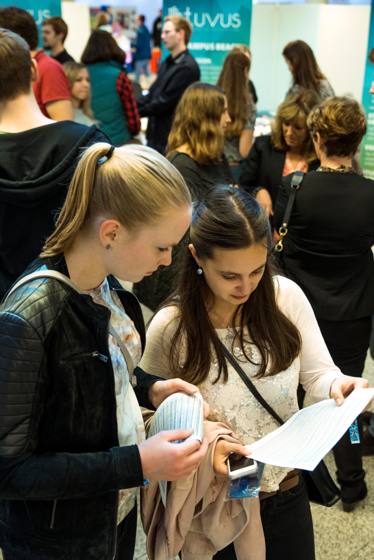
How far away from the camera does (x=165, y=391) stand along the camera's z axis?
1.35m

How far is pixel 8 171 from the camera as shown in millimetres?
2058

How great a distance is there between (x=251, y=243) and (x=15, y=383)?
0.65m

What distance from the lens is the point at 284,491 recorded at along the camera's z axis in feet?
4.83

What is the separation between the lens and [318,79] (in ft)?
13.7

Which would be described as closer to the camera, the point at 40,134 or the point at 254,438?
the point at 254,438

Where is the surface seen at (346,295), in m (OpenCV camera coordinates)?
(0.62, 0.06, 2.32)

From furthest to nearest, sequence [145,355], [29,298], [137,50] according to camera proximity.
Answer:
1. [137,50]
2. [145,355]
3. [29,298]

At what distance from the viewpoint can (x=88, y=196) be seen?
3.61 feet

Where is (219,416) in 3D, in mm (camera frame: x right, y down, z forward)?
(78, 330, 1452)

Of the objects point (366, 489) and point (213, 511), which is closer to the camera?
point (213, 511)

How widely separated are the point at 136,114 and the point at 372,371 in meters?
2.72

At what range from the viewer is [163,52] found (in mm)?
13831

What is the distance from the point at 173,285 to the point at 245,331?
0.25 metres

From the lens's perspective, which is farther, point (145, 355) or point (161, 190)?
point (145, 355)

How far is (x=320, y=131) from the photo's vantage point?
2.27 metres

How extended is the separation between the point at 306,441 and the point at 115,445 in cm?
39

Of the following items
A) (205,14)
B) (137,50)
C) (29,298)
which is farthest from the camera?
(137,50)

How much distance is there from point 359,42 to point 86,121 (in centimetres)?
663

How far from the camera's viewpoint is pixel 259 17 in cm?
996

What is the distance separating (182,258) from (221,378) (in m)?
0.90

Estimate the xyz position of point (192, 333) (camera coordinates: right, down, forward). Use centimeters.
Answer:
(1, 13, 147)

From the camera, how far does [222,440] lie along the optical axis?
127 cm
